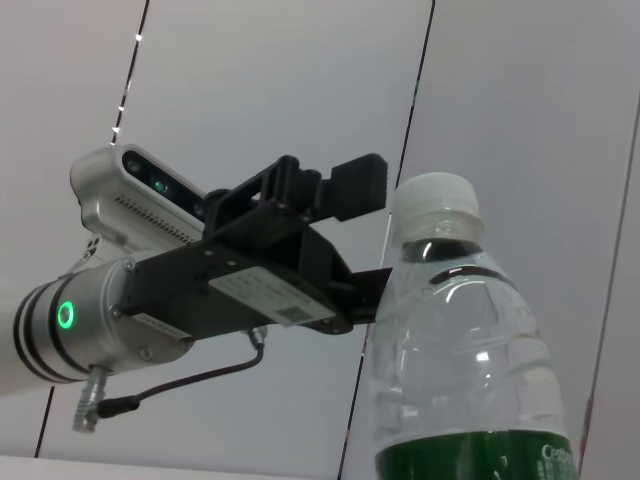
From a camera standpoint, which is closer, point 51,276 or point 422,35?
point 51,276

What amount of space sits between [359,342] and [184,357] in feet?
0.835

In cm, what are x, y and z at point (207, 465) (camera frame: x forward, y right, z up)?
(80.8, -15.8, -29.7)

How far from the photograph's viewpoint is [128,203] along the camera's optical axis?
27.4cm

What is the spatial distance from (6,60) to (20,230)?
0.656 feet

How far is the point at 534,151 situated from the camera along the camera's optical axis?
0.670 meters

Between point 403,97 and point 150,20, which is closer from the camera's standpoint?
point 150,20

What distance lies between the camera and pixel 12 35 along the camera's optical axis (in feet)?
2.362

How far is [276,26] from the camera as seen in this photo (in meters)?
0.847

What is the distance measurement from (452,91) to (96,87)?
0.470m

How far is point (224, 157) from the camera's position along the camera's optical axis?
816 millimetres

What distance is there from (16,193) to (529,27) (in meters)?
0.639

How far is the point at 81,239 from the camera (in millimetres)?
745

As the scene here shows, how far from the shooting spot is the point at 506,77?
0.748 m

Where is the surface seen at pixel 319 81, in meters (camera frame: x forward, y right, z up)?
(0.872, -0.011, 0.230)

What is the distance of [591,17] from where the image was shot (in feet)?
2.112

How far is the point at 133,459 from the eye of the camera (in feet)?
2.530

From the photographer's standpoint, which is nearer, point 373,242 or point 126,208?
point 126,208

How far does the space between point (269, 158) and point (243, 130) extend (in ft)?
0.169

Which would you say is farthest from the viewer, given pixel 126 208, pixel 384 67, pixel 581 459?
pixel 384 67

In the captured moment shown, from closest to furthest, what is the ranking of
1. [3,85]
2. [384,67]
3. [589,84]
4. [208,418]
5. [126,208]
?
[126,208]
[589,84]
[3,85]
[208,418]
[384,67]

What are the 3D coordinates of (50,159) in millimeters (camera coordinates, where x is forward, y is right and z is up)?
(732, -331, 98)

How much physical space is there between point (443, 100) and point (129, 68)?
426 mm
